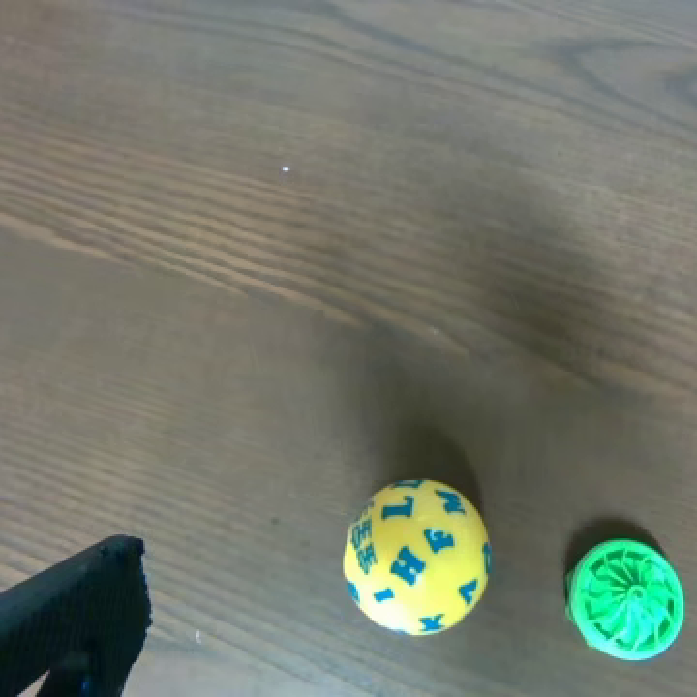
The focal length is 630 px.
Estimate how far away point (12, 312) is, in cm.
35.8
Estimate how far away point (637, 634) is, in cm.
28.0
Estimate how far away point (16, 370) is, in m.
0.344
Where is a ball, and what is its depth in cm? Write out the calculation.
Location: (419, 543)
Opposite edges: (417, 481), (417, 634)
Span in pixels = 634 − 481 = 153 px
Physical span ≈ 6.2 cm
Depth = focal length × physical span ÷ span in pixels = 630 × 6.2 ÷ 153 = 25.5 cm
